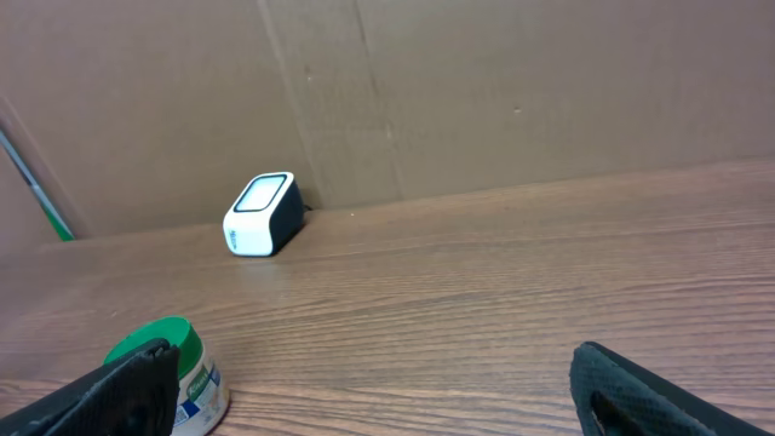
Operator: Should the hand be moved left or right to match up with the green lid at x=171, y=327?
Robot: left
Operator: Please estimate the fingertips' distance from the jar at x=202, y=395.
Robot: 27.5 centimeters
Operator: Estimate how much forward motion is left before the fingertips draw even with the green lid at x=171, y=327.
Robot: 17.7 centimeters
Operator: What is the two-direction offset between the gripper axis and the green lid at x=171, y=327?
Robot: 17.3 centimeters to the left, 14.2 centimeters down
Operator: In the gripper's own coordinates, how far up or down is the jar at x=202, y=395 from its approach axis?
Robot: 18.4 centimeters down
